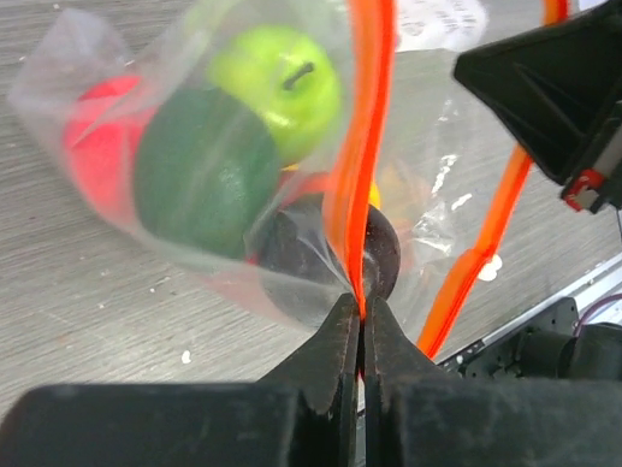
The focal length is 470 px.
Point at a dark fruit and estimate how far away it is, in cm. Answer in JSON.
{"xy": [206, 173], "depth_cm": 34.0}
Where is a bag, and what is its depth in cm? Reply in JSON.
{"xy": [286, 146], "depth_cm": 36.0}
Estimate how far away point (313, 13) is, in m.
0.383
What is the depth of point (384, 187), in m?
0.450
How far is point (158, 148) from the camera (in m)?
0.331
